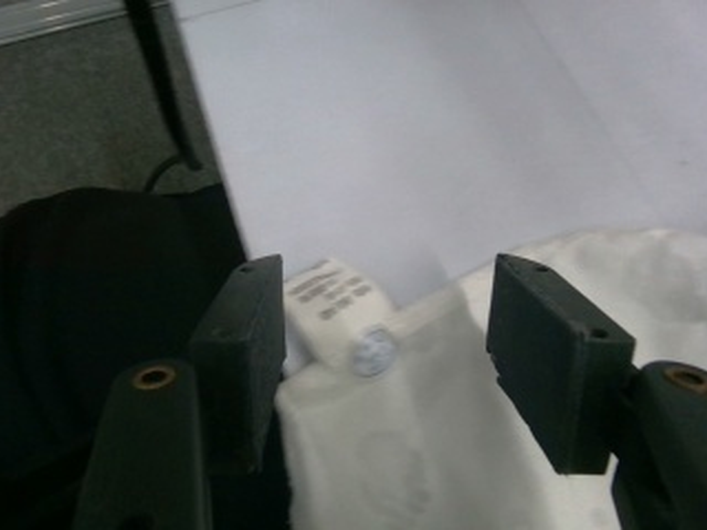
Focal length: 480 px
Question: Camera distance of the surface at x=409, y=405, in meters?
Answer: 0.113

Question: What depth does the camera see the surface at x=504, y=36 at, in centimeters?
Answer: 15.4

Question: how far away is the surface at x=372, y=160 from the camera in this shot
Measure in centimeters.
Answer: 13.6

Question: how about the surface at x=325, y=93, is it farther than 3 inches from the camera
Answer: Yes

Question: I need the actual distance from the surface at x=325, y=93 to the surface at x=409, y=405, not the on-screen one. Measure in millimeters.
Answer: 92

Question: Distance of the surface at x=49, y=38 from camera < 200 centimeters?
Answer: Yes

